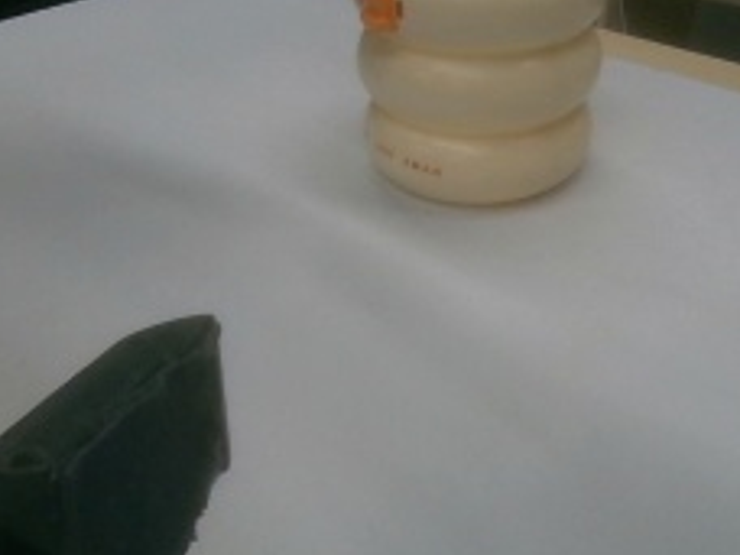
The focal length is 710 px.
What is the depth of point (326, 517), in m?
0.191
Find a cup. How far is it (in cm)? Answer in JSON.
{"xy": [481, 56], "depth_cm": 26.4}
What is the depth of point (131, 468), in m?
0.070
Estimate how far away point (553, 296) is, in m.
0.262
